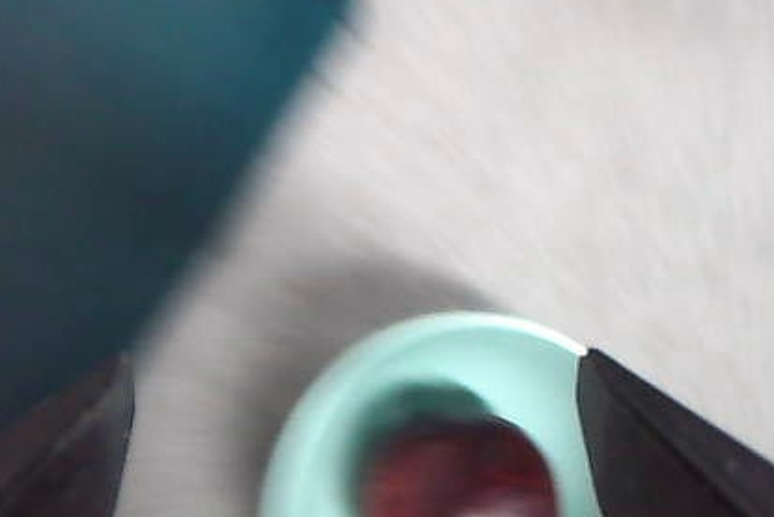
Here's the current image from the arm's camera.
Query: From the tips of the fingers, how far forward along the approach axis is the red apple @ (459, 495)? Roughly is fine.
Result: Roughly 9 centimeters.
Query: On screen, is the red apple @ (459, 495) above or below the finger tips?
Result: Below.
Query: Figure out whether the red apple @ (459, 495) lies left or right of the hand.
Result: Right.
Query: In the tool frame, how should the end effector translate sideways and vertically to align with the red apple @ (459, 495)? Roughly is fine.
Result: 3 centimeters right; 10 centimeters down.
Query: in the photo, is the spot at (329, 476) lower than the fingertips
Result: Yes.
